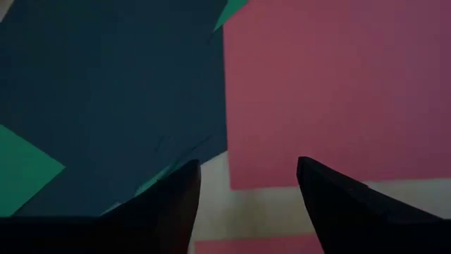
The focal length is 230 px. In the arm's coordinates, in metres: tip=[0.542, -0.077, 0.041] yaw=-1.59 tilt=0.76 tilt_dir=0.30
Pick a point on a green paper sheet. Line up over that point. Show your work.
Green paper sheet: pixel (29, 168)
Going straight down, the gripper lands at: (258, 176)
Offset right in the picture ≈ -0.205 m
Offset up in the picture ≈ 0.016 m
Picture right, in the arm's axes = (cos(yaw), sin(yaw)) = (cos(-1.59), sin(-1.59)) = (-0.019, -1.000)
Picture up, in the arm's axes = (-sin(yaw), cos(yaw)) = (1.000, -0.019)
Move = offset right · picture right + offset up · picture up = -0.205 · (-0.019, -1.000) + 0.016 · (1.000, -0.019) = (0.020, 0.205) m
Target = tip + move = (0.542, -0.077) + (0.020, 0.205) = (0.562, 0.128) m
Length of the move = √(0.020² + 0.205²) = 0.206 m
Already lined up (within 0.02 m)? 0.206 ≥ 0.02, so no
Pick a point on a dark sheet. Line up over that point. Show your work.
Dark sheet: pixel (113, 101)
Going straight down, the gripper lands at: (258, 176)
Offset right in the picture ≈ -0.119 m
Offset up in the picture ≈ 0.068 m
Picture right, in the arm's axes = (cos(yaw), sin(yaw)) = (cos(-1.59), sin(-1.59)) = (-0.019, -1.000)
Picture up, in the arm's axes = (-sin(yaw), cos(yaw)) = (1.000, -0.019)
Move = offset right · picture right + offset up · picture up = -0.119 · (-0.019, -1.000) + 0.068 · (1.000, -0.019) = (0.070, 0.118) m
Target = tip + move = (0.542, -0.077) + (0.070, 0.118) = (0.612, 0.041) m
Length of the move = √(0.070² + 0.118²) = 0.137 m
Already lined up (within 0.02 m)? 0.137 ≥ 0.02, so no
